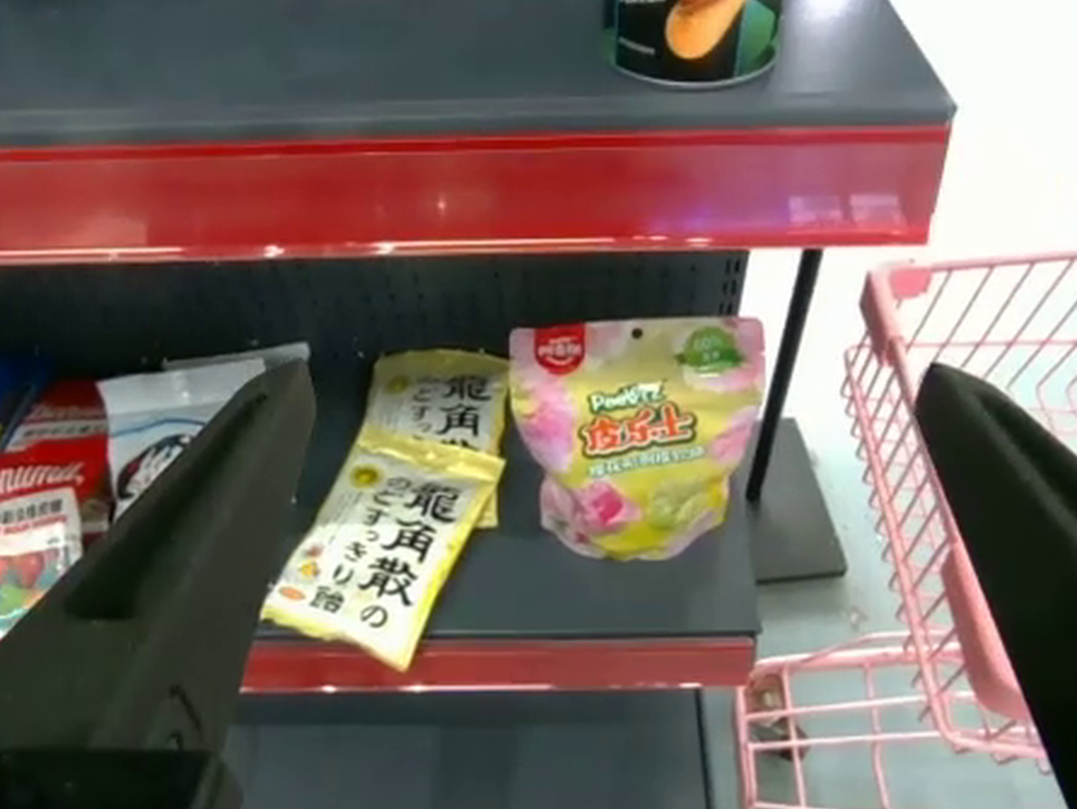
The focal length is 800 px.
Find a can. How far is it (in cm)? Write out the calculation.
Pixel: (689, 27)
Edge pixels: (607, 33), (778, 33)
Span in the image = 778 - 607 = 171 px
Physical span ≈ 5.9 cm
Depth = focal length × physical span / span in the image = 800 × 5.9 / 171 = 27.6 cm
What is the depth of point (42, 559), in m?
0.629
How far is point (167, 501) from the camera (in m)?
0.091
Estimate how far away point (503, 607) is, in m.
0.621
